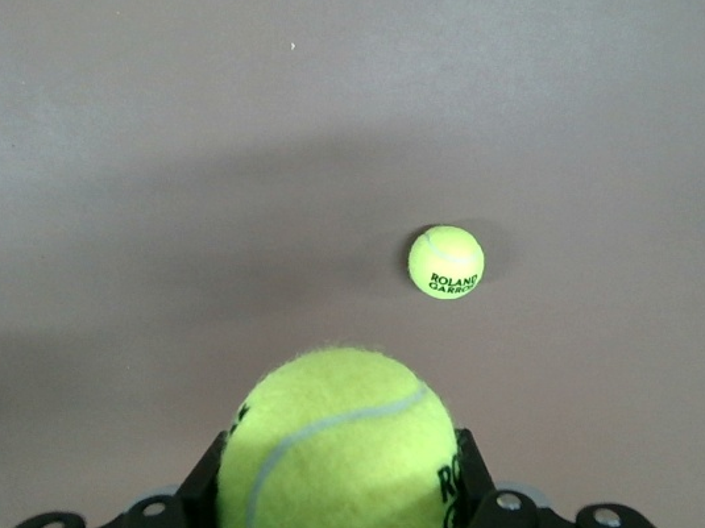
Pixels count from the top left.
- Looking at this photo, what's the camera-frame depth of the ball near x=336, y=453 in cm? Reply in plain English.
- Looks like 11.9 cm.
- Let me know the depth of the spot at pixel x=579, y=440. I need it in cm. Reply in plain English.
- The camera is 54.8 cm from the spot at pixel x=579, y=440.
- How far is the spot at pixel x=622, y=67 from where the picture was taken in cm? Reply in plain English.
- Its depth is about 43.3 cm.
